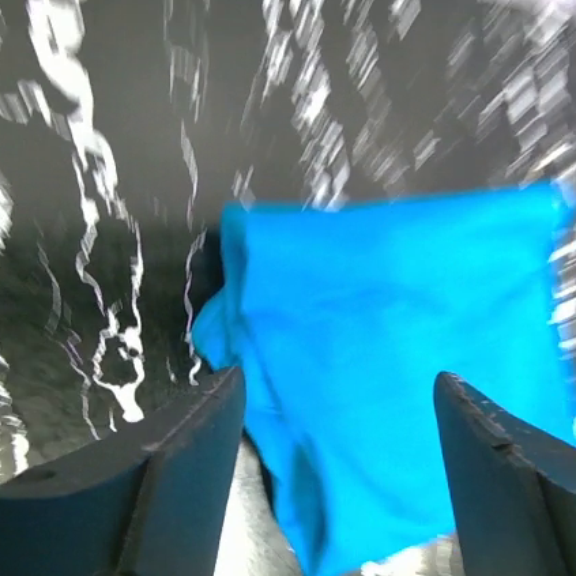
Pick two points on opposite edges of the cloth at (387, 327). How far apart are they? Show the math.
Real span ≈ 19.1 cm
Edges: (379, 203), (403, 547)
Span in pixels = √((403 − 379)² + (547 − 203)²) = 345 px
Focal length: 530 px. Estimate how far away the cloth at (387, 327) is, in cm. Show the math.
Distance = focal length × real span / span in pixels = 530 × 19.1 / 345 = 29.3 cm
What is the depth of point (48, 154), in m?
0.266
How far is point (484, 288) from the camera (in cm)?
31.6
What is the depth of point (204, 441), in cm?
11.0
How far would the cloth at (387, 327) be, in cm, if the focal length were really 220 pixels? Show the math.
Distance = focal length × real span / span in pixels = 220 × 19.1 / 345 = 12.2 cm
